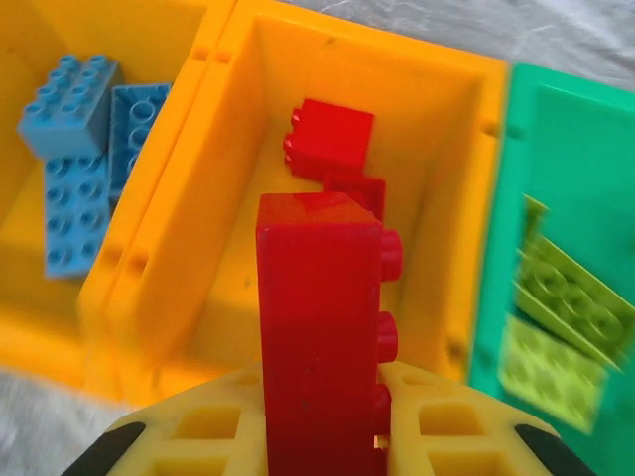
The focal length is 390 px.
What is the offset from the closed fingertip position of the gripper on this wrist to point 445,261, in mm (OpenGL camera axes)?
(45, 27, -53)

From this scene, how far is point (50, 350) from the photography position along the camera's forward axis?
0.513 feet

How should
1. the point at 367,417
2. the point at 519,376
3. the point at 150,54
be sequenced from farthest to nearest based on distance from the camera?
the point at 150,54
the point at 519,376
the point at 367,417

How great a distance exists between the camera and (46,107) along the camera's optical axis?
185 millimetres

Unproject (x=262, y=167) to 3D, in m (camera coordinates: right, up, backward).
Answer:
(-0.035, 0.041, -0.226)

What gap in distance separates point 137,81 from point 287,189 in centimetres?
11.1

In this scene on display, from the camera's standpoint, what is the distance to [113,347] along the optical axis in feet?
0.459

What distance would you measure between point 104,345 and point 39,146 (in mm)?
114

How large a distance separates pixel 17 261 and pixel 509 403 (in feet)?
0.869

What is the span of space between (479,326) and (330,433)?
0.290ft

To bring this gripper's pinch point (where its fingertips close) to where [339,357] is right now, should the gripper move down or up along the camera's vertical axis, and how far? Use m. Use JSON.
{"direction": "up", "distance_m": 0.017}

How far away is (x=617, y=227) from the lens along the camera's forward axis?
0.705 ft

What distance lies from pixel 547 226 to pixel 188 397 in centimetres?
21.6

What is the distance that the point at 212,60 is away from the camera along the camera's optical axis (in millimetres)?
156

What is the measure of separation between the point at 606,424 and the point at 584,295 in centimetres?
6.8

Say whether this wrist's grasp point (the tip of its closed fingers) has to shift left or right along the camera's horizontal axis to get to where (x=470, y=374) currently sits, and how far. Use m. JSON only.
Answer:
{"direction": "right", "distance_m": 0.048}

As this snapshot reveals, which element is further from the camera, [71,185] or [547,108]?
[71,185]

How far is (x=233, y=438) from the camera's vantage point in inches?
2.31

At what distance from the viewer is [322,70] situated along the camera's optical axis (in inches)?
7.23

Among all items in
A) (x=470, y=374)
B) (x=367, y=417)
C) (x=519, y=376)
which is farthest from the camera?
(x=519, y=376)

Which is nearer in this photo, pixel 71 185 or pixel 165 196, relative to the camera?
pixel 165 196

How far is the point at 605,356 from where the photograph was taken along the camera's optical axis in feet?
0.611

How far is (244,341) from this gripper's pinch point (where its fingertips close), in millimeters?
116

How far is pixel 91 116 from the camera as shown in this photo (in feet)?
0.617

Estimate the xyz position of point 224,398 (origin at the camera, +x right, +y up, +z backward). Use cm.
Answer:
(-1.8, -2.9, -6.9)

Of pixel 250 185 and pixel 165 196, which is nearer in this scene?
pixel 165 196

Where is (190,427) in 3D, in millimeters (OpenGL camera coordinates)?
(-21, -31, -62)
